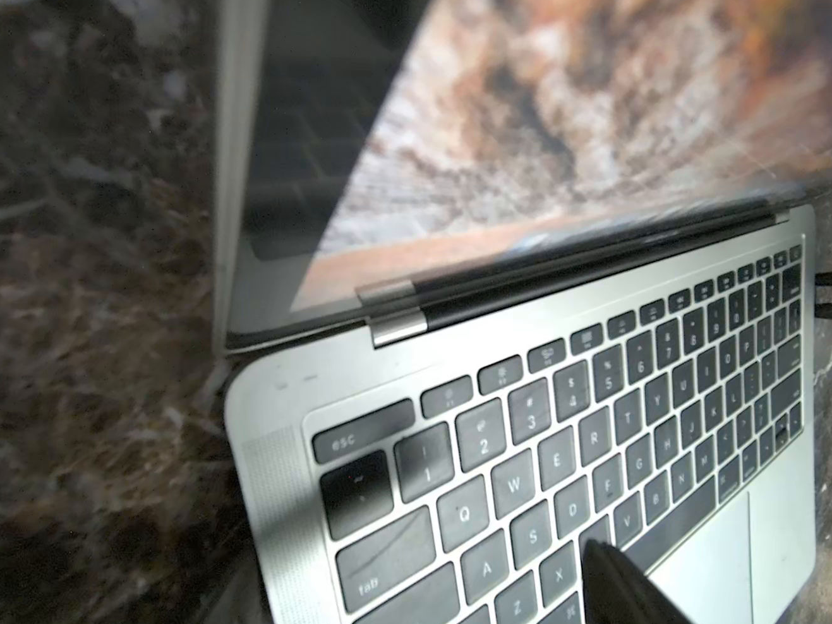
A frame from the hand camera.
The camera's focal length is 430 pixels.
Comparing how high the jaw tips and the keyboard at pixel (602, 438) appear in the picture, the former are lower.
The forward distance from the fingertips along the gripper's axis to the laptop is 4.4 centimeters.
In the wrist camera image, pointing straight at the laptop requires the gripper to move up.
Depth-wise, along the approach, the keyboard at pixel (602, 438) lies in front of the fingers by 5.5 centimeters.
